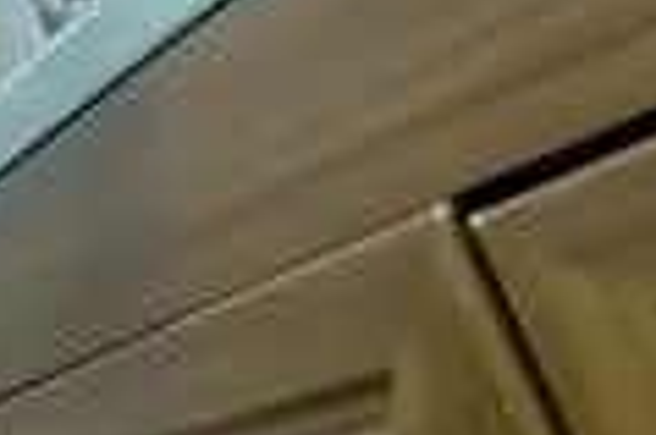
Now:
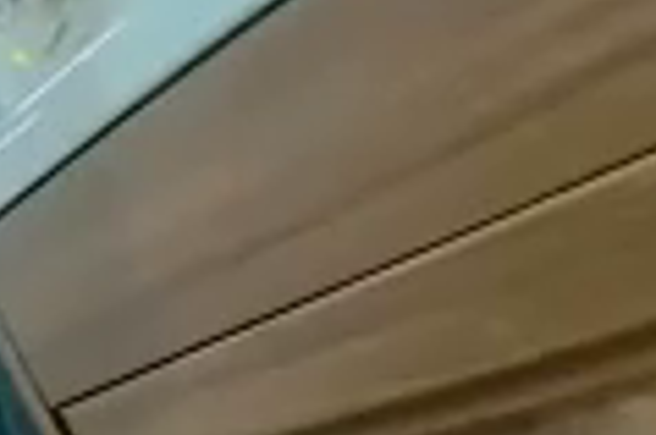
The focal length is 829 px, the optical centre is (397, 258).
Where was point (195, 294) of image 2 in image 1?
[50, 332]
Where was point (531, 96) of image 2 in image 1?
[272, 190]
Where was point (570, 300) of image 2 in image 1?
[312, 354]
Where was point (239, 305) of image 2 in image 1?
[81, 343]
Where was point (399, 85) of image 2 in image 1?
[180, 175]
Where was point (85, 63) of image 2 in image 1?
out of view
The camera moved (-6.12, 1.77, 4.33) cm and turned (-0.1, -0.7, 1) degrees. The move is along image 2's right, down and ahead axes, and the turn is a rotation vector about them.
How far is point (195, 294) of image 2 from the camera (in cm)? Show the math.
In image 1: (50, 332)
Lens distortion: too large to triangulate
Depth ≈ 24.9 cm
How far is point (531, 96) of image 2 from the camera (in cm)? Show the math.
In image 1: (272, 190)
Lens distortion: small
Corrected for the turn = (272, 190) rotated by (0.1, 0.7, -1) degrees = (281, 191)
Disparity in x = 281 - 531 = -250 px
Pixels from centre = 281 - 397 = -116 px
Depth = (focal length × move right - pixels from centre × move ahead) / disparity = (829 × (-6.12) - (-116) × 4.33) / (-250) = (-5073.48 - (-502.28)) / (-250) = -4571.2 / (-250) = 18.3 cm
